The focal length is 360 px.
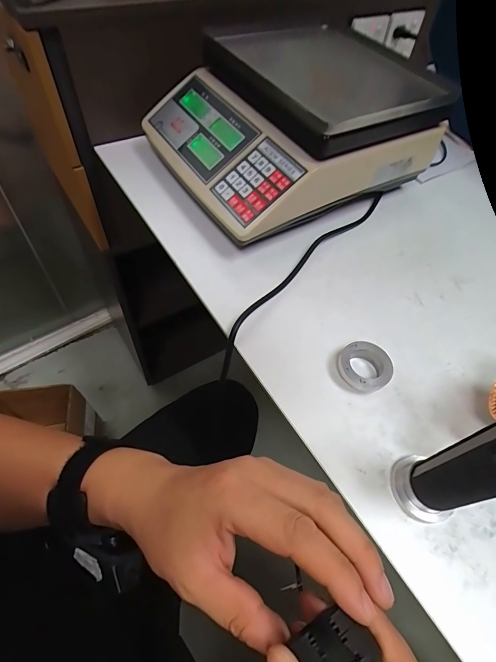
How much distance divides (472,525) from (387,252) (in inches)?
11.94

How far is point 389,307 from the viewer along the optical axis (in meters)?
0.398

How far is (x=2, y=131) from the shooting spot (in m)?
0.742

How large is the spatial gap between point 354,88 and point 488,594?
2.533 feet

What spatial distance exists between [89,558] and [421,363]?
34.2cm

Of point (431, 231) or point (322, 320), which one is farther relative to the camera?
point (431, 231)

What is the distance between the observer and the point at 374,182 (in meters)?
0.443

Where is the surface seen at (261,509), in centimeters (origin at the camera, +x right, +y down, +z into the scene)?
(0.7, 9.1, 18.1)

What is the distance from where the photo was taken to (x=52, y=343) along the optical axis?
1160 millimetres

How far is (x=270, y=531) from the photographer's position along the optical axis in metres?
0.175

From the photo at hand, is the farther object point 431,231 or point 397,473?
point 431,231

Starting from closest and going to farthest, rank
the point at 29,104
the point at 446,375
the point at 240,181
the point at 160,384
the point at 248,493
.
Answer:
the point at 248,493
the point at 446,375
the point at 240,181
the point at 29,104
the point at 160,384

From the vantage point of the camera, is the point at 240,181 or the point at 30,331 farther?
the point at 30,331

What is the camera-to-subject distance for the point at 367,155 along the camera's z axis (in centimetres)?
40.5

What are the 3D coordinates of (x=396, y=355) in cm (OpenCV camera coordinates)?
(15.2, 2.5, 36.6)

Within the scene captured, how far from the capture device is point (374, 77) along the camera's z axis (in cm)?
67.1

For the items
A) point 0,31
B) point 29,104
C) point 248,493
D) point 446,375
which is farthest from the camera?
point 29,104

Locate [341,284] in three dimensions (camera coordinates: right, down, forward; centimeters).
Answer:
(10.7, -5.4, 40.8)

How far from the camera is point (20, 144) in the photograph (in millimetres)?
751

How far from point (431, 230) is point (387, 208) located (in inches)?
2.61

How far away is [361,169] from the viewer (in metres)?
0.411

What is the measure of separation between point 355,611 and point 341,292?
0.990 ft

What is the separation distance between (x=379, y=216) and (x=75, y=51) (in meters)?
0.441
